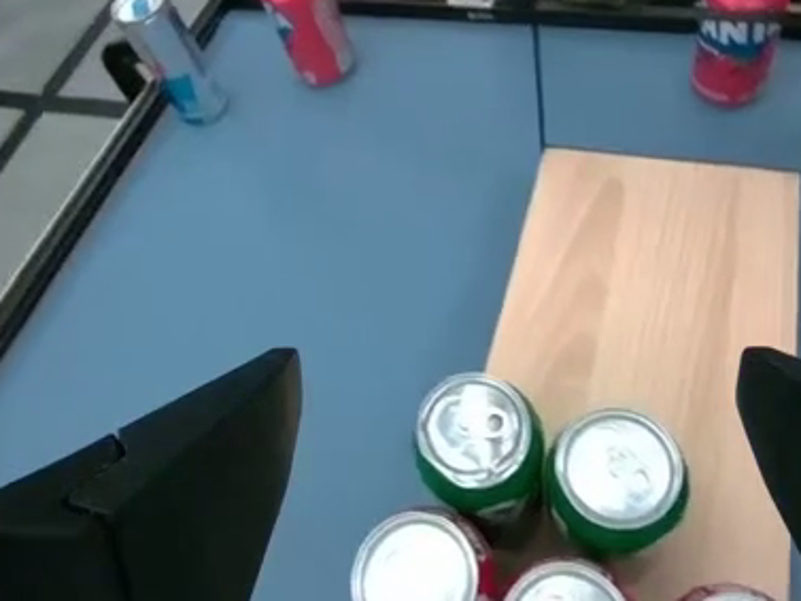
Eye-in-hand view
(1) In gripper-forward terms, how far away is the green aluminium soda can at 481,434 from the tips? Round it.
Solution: 17 cm
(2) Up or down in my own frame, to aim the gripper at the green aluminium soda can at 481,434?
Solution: down
